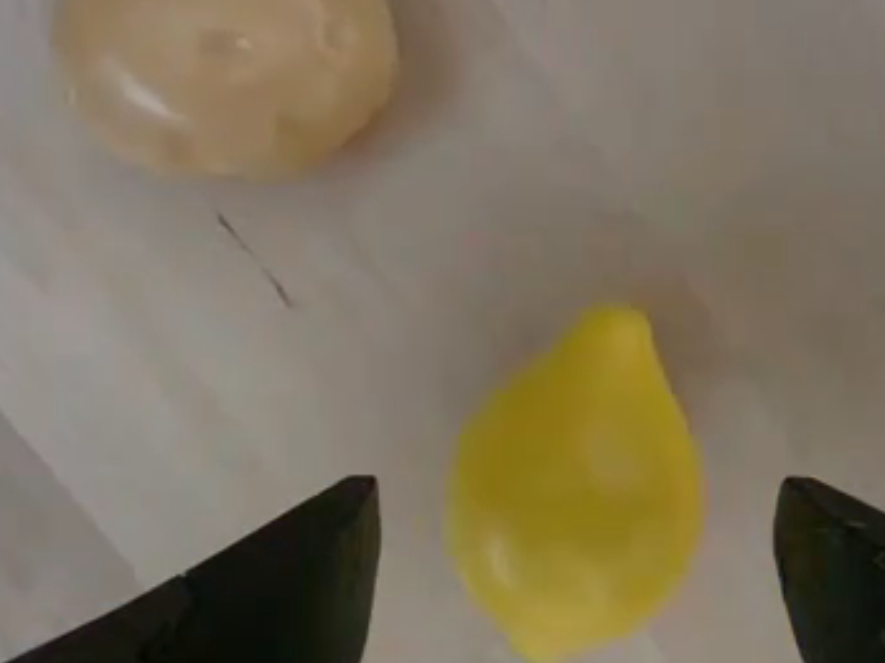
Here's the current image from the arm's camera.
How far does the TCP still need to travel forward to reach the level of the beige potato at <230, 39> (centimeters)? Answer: About 3 cm.
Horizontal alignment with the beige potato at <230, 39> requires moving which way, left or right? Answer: Left.
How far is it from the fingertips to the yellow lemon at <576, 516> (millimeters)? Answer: About 14 mm.
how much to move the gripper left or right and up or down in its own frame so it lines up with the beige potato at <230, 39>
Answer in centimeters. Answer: Left by 5 cm; up by 6 cm.
